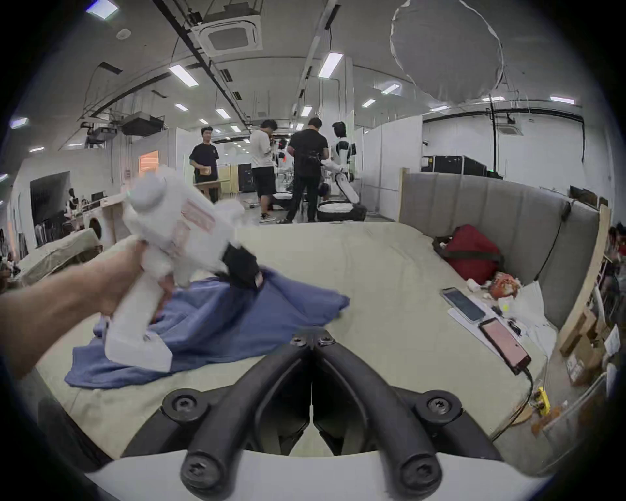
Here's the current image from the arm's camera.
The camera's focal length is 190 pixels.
Operator: Which has the larger depth value, the spot at pixel x=392, y=138 or the spot at pixel x=298, y=237? Answer in a sentence.
Robot: The spot at pixel x=392, y=138 is further away.
Operator: Camera distance of the spot at pixel x=299, y=131 in cm? Tell me briefly.
Robot: About 218.7 cm.
Operator: Can you tell me which is farther away, the spot at pixel x=201, y=350 or the spot at pixel x=252, y=119? Answer in a sentence.
Robot: The spot at pixel x=252, y=119, it's more distant.
Operator: If I'm looking through this camera, how far away is the spot at pixel x=257, y=342 in cm? Tell me briefly.
Robot: 27.8 cm from the camera.
Operator: Could you tell me how far apart the spot at pixel x=298, y=237 and the spot at pixel x=392, y=138 really are in cm? Tell me briefly.
Robot: Somewhere around 286.9 cm.
Operator: Is the spot at pixel x=261, y=259 more than 30 cm from where the picture was taken?
Robot: yes
Operator: dist the spot at pixel x=299, y=131 to the spot at pixel x=261, y=259 in cm? Tell me briefly.
Robot: About 227.7 cm, straight-line.
